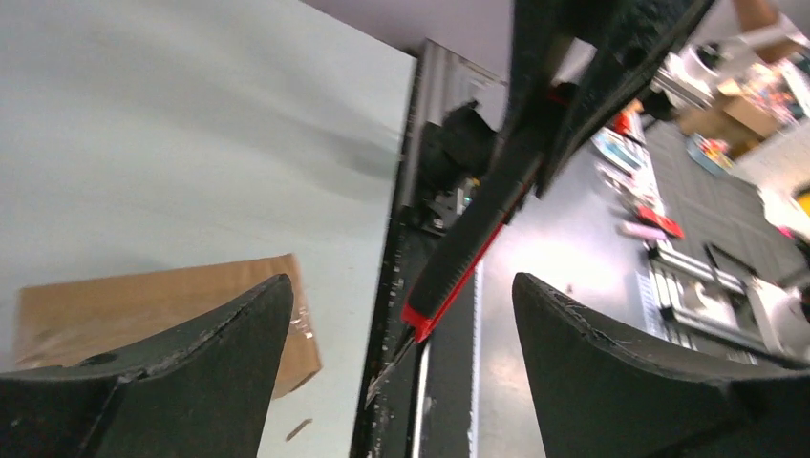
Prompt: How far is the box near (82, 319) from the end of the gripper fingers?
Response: 23.6cm.

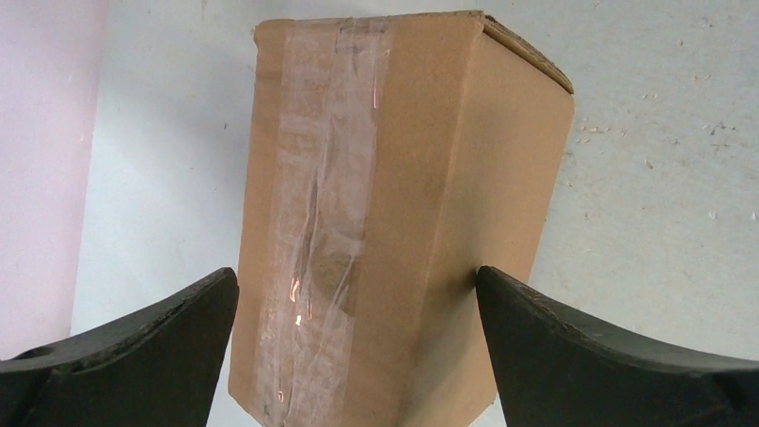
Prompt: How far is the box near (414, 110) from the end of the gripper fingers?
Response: 6.3cm.

